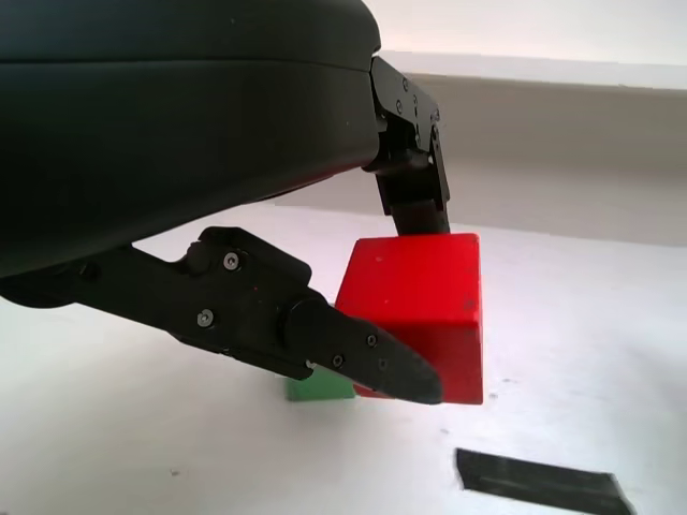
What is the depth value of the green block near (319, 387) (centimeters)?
24.6 cm or so.
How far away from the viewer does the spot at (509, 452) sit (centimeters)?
Looks like 22.1 cm.
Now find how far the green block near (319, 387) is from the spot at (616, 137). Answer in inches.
Just about 17.9 in.
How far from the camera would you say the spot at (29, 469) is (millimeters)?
About 205 mm from the camera.
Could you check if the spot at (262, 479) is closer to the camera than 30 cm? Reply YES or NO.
YES
